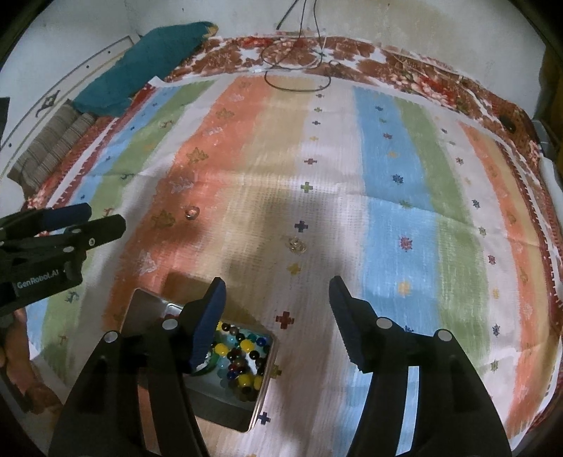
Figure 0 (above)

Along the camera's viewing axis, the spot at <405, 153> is 0.329 m out.
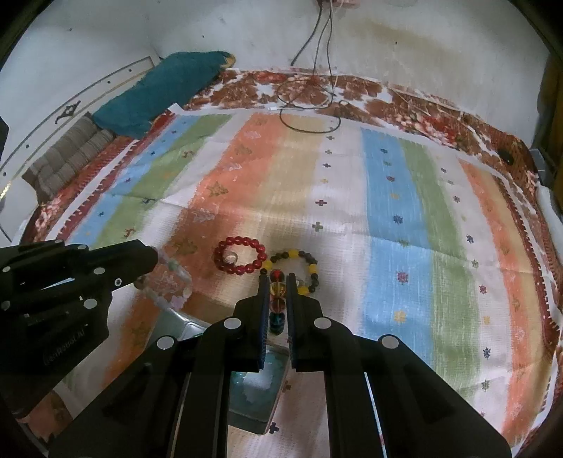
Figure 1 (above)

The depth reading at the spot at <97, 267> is 0.083 m.
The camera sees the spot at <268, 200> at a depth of 0.370 m.
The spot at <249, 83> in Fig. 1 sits 0.716 m from the camera.
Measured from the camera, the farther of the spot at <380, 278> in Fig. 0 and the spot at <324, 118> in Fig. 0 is the spot at <324, 118> in Fig. 0.
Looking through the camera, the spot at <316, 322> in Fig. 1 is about 0.079 m away.
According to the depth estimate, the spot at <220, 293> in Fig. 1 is 0.271 m from the camera.
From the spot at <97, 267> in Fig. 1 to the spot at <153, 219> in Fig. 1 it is 0.297 m.
